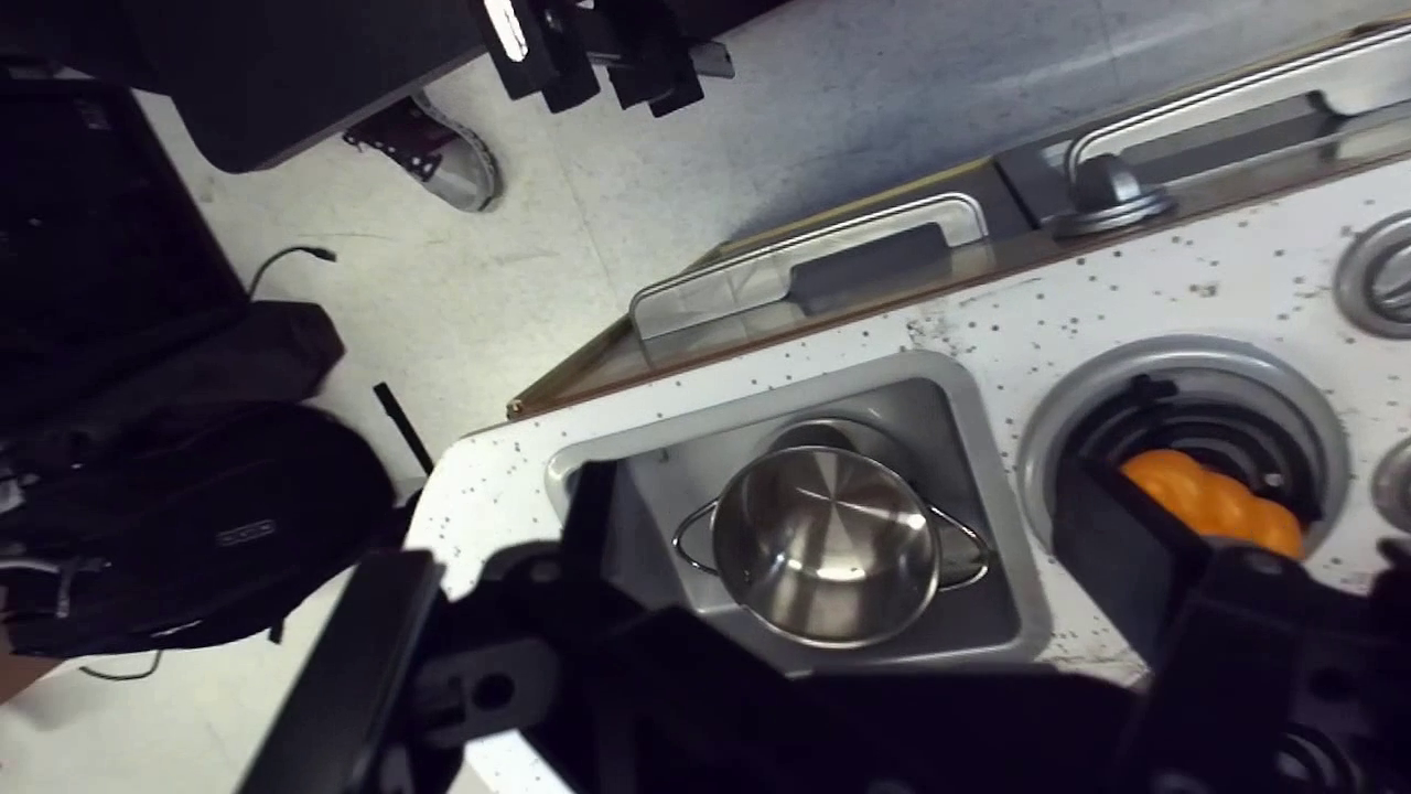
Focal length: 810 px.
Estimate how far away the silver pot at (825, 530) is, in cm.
46.4
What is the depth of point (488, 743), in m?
0.593
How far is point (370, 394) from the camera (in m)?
1.234
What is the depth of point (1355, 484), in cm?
36.9
